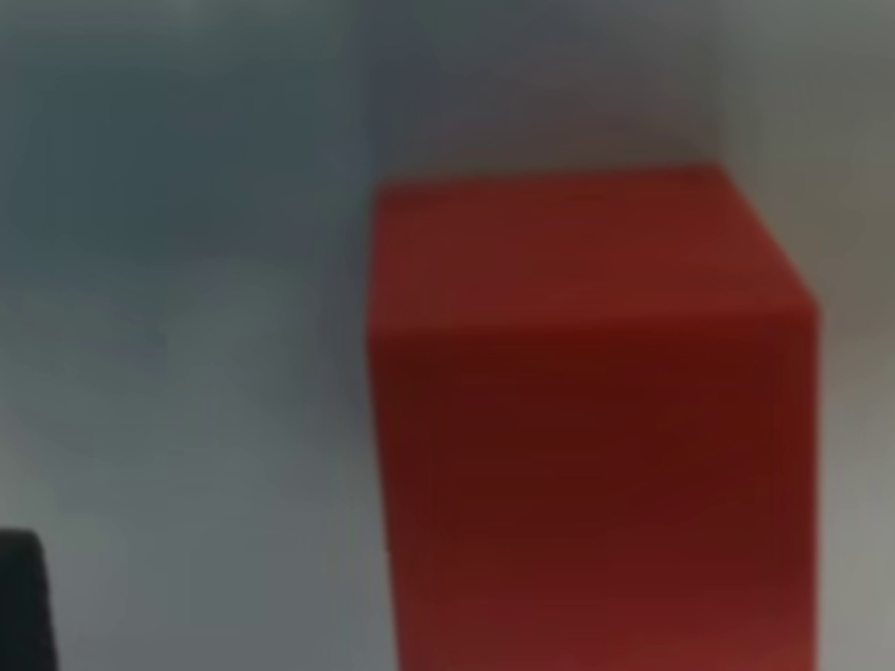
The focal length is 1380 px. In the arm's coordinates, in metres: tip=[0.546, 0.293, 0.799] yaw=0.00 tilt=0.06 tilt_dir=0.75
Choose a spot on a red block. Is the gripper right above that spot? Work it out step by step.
Red block: at (587, 429)
Spot straight below the gripper: (507, 546)
Gap right in the picture ≈ 0.007 m
Gap up in the picture ≈ 0.012 m
Picture right, in the arm's axes = (cos(yaw), sin(yaw)) = (cos(0.00), sin(0.00)) = (1.000, 0.000)
Picture up, in the arm's axes = (-sin(yaw), cos(yaw)) = (0.000, 1.000)
Move = gap right × picture right + gap up × picture up = 0.007 × (1.000, 0.000) + 0.012 × (0.000, 1.000) = (0.007, 0.012) m
Target = tip + move = (0.546, 0.293) + (0.007, 0.012) = (0.553, 0.305) m
Distance to move = √(0.007² + 0.012²) = 0.014 m
Lined up (within 0.02 m)? 0.014 < 0.02, so yes
